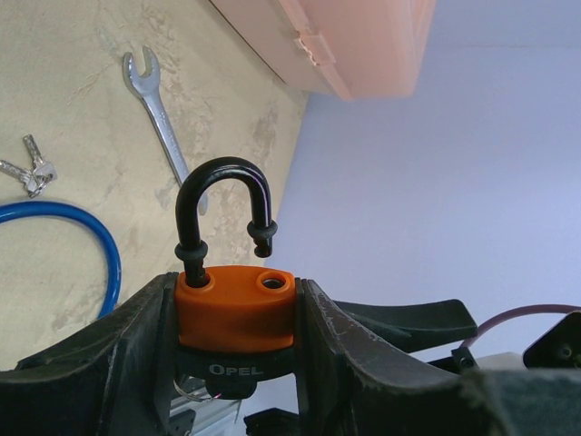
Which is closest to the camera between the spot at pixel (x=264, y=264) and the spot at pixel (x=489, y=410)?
the spot at pixel (x=489, y=410)
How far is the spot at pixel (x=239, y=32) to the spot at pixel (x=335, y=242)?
432 millimetres
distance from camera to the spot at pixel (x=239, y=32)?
503 millimetres
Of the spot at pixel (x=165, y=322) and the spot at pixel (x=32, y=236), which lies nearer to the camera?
the spot at pixel (x=165, y=322)
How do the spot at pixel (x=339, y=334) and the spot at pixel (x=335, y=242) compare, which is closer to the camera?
the spot at pixel (x=339, y=334)
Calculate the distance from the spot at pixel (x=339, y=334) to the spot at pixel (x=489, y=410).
57 millimetres
